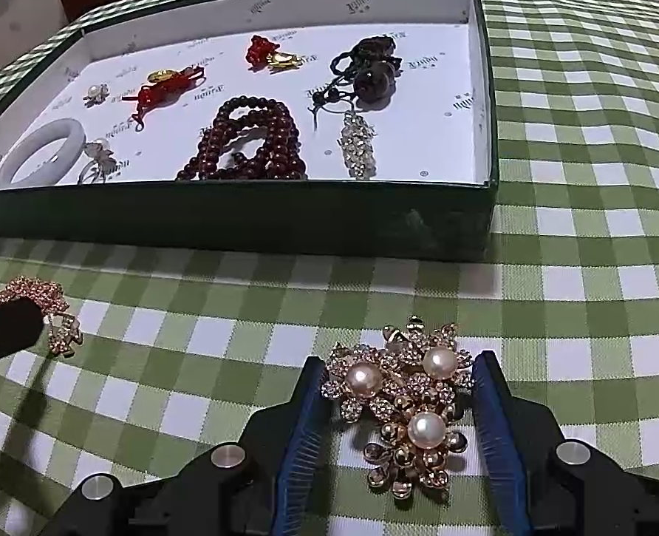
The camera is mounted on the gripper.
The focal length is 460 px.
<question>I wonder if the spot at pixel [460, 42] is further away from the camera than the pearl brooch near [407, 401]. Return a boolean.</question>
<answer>True</answer>
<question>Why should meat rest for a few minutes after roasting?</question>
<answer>Resting helps the meat keep its juices when it is cut.</answer>
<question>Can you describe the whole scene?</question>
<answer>A gripper with blue pads is around a rose-gold ornament with pearls and sparkly flowers, on a green and white checked cloth. Behind it is an open, dark green-sided box with a white lining, holding a white bangle, dark red beads, red and gold trinkets and other small jewelry. Part of another rose-gold piece is visible at the left edge.</answer>
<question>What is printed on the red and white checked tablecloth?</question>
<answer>The checked cloth is green and white, not red.</answer>
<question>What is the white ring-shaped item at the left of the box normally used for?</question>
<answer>Wearing around the wrist as jewelry</answer>
